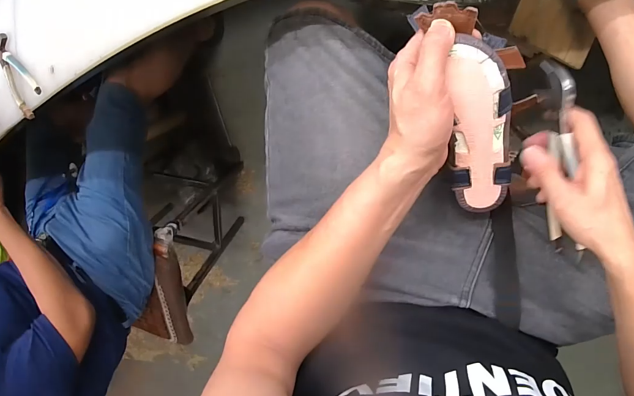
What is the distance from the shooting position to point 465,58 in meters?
0.265

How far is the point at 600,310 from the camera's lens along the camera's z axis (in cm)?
31.7

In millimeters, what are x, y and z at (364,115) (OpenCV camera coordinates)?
(48, -87, 392)

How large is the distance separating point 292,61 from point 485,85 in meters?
0.216

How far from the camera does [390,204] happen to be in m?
0.297

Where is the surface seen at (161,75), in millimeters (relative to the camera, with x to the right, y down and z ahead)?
(-389, -277, 814)

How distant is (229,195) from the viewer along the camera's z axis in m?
1.250

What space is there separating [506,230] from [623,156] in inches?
6.42

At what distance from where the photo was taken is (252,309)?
32.7 centimetres

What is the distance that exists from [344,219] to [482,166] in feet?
0.426

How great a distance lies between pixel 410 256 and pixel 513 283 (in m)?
0.109

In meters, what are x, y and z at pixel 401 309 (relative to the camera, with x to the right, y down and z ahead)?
(0.077, 0.108, 0.344)

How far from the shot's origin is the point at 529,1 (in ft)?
1.526

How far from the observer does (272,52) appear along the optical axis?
415 mm

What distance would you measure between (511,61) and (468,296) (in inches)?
8.58

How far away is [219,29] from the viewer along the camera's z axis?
3.430ft

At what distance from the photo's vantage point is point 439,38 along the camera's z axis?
0.255 meters

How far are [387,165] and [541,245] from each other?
0.659 ft
